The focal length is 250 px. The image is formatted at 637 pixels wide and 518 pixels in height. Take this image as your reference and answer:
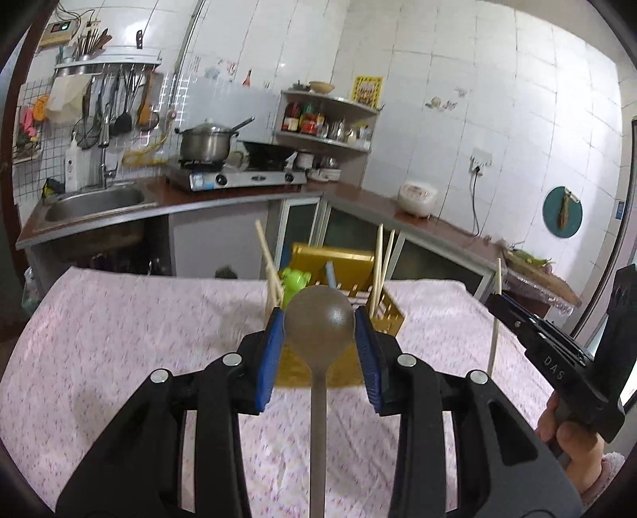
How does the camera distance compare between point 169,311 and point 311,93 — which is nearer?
point 169,311

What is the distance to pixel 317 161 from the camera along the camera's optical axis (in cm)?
186.4

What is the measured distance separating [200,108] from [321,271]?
135.8 centimetres

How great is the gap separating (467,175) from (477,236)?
1.370ft

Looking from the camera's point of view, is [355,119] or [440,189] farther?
[355,119]

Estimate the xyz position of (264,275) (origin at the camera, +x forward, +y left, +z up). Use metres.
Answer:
(1.455, 0.322, -0.129)

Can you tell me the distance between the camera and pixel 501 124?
1113 millimetres

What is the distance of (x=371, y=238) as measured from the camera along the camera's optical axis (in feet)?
4.406

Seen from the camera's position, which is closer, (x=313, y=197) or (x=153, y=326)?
(x=153, y=326)

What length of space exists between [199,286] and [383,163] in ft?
5.445

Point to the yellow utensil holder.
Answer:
(382,315)

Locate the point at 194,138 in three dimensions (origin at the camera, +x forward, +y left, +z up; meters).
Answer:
(0.879, 0.533, 0.497)

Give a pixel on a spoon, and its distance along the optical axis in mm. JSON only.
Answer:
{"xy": [319, 323], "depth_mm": 110}

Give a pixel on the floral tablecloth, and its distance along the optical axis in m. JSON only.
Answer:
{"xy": [120, 327], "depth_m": 0.268}

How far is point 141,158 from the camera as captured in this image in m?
0.947

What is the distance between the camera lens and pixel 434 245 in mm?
1096

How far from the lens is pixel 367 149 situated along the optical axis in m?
1.712

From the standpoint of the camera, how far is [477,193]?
1359mm

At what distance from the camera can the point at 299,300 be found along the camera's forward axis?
11.7 cm

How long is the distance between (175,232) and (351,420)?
87.3 centimetres
